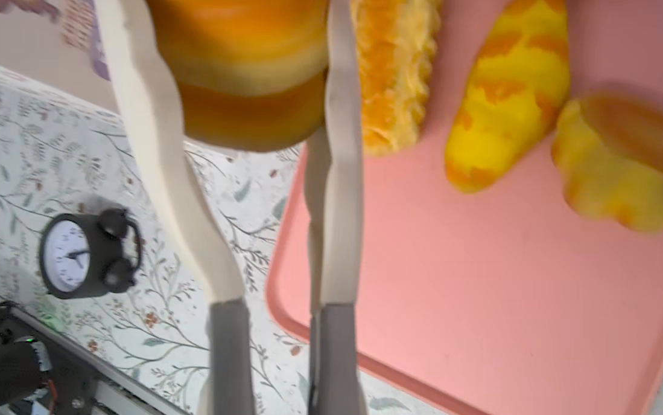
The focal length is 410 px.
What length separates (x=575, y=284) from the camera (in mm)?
284

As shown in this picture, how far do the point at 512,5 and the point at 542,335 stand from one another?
20.3 cm

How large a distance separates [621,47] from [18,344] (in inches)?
23.96

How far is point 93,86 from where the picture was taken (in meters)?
0.236

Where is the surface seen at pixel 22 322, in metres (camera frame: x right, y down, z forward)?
(-0.392, 0.136, 0.459)

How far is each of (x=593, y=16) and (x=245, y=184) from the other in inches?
10.95

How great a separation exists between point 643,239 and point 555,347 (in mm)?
82

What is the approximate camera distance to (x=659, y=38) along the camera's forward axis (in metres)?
0.284

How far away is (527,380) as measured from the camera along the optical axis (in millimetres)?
286

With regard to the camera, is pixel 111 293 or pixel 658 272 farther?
pixel 111 293

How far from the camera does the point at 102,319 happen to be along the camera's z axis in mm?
420

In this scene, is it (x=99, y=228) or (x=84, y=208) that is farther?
(x=84, y=208)

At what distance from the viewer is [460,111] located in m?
0.293

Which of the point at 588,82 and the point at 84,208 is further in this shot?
the point at 84,208

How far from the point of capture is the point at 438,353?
0.999 ft

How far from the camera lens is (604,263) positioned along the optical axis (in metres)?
0.280

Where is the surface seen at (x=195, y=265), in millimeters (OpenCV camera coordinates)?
(-26, 10, 72)
